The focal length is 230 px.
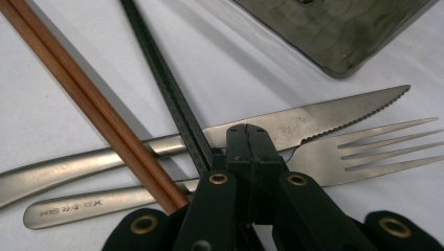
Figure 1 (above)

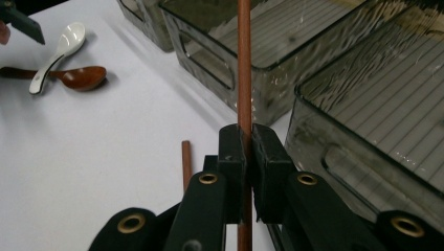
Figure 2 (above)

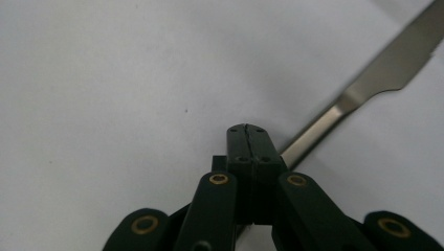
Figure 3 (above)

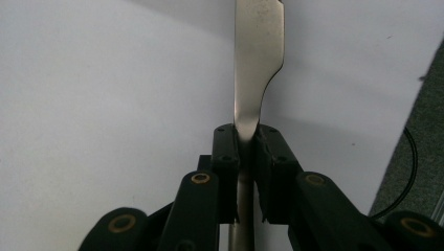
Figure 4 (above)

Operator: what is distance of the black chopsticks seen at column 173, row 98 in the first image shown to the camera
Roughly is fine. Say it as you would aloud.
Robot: Twelve centimetres.
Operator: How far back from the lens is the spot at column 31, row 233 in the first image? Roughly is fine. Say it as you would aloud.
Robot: Eleven centimetres.
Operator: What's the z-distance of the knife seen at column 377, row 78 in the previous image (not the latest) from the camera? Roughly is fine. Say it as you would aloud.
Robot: Twelve centimetres.
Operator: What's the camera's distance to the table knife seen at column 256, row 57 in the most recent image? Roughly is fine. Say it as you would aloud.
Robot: Nine centimetres.
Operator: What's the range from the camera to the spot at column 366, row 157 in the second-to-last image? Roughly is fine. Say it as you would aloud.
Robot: Eleven centimetres.
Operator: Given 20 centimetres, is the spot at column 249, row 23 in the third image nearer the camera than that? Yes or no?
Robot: Yes.
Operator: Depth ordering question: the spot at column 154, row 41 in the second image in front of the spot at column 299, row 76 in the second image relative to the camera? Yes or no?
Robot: No.
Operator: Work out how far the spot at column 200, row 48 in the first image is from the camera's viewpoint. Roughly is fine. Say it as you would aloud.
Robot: Fourteen centimetres.
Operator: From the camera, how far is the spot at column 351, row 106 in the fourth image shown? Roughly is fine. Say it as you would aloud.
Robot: Twelve centimetres.
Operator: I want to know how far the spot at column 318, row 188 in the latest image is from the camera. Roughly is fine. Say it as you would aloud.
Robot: Six centimetres.
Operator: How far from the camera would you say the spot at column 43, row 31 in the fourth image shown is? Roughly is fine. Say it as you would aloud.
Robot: Thirteen centimetres.
